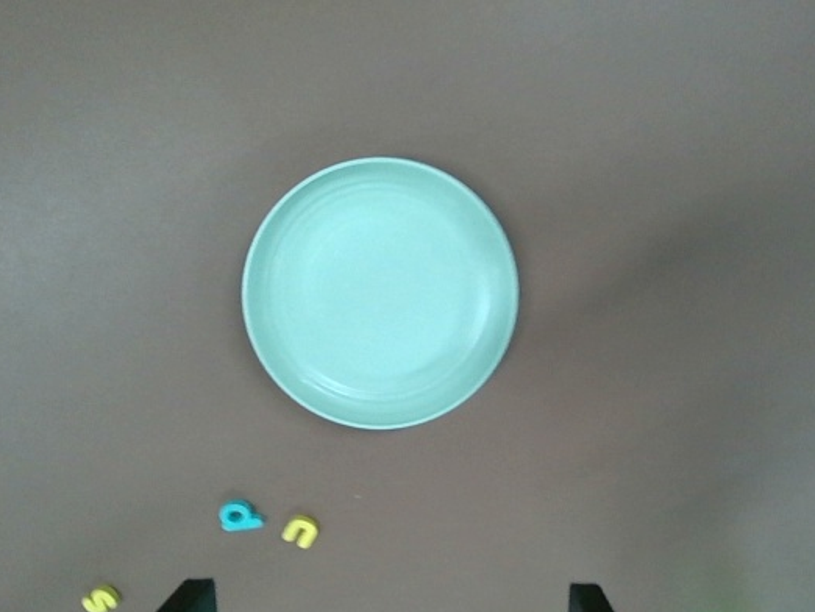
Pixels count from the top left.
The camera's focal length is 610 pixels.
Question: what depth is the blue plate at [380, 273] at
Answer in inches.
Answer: 17.9 in

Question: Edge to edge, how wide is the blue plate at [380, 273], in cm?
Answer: 19.9 cm

